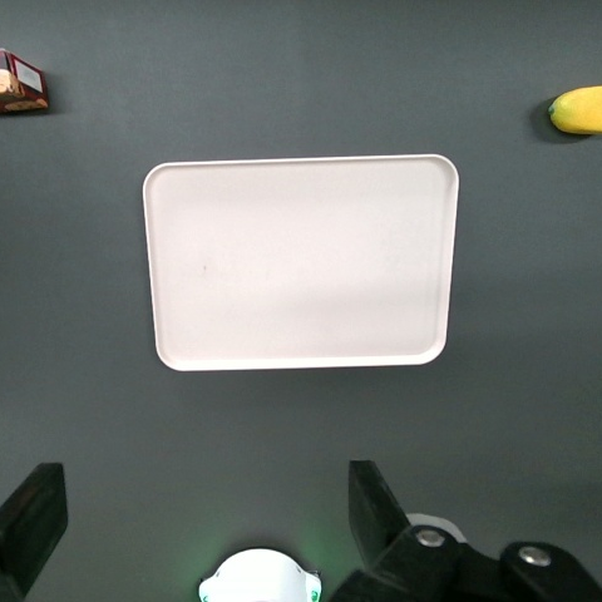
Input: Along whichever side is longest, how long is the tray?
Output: close to 35.9cm
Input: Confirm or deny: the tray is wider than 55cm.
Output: No.
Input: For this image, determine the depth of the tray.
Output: Maybe 58.1cm.
